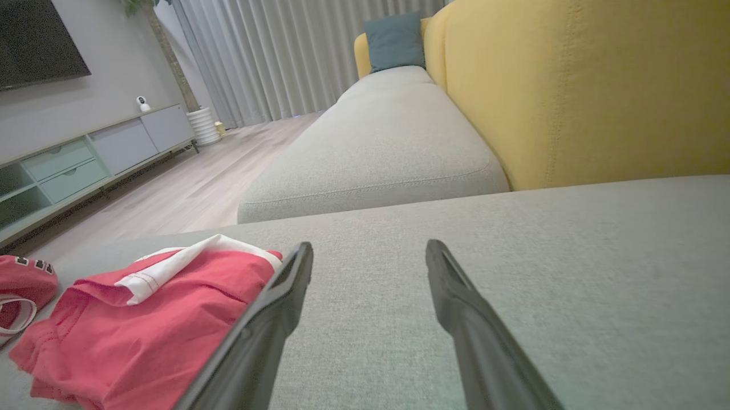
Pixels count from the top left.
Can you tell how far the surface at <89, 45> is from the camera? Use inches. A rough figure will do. 87 inches, roughly.
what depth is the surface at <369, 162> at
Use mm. About 563 millimeters from the camera.
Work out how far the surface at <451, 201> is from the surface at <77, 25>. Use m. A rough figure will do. Best guess: 3.41 meters.
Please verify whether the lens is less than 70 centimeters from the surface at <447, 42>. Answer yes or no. no
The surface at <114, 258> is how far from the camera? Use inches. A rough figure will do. 16 inches from the camera.
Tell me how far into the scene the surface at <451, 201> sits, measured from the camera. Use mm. 341 millimeters or so.
